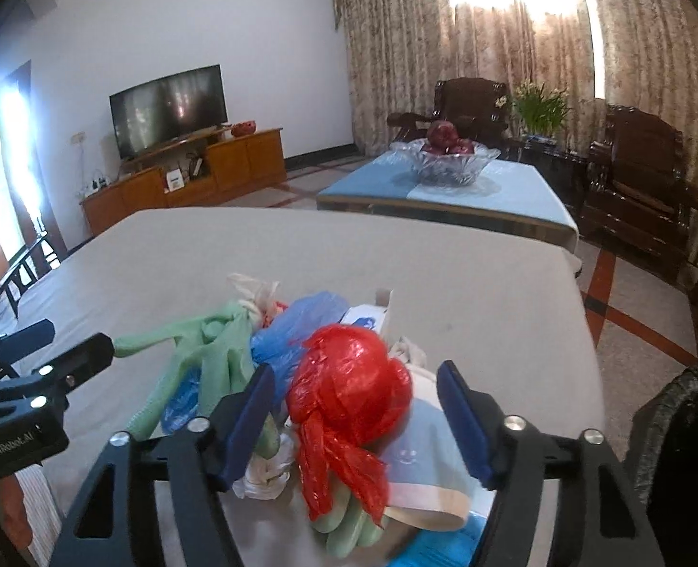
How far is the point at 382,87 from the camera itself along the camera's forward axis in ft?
9.85

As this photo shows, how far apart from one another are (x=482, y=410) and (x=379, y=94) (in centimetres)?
387.4

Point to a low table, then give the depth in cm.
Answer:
[523, 193], 59.1 cm

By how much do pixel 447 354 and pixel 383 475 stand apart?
6.04 inches

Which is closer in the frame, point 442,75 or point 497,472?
point 497,472

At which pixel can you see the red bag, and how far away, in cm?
[351,389], 11.6 cm

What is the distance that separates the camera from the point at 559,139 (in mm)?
1772

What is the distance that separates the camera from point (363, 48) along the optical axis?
9.385 ft

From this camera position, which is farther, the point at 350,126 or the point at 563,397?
the point at 350,126

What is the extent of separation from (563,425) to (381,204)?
535 mm

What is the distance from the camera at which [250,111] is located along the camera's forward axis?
2.68 meters

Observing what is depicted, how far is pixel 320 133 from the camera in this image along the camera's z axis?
135.21 inches

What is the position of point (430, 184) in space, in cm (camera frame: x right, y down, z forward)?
(19.1, -23.6, 64.8)

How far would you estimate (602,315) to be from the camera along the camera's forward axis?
34.30 inches

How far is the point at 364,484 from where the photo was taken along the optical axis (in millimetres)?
100

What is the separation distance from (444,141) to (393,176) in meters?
0.18

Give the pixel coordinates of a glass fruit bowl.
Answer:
[444,162]

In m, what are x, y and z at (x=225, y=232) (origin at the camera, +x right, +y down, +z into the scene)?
(-0.244, -0.101, 0.536)

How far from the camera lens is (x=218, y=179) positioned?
2.50 metres

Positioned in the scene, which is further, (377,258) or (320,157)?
(320,157)
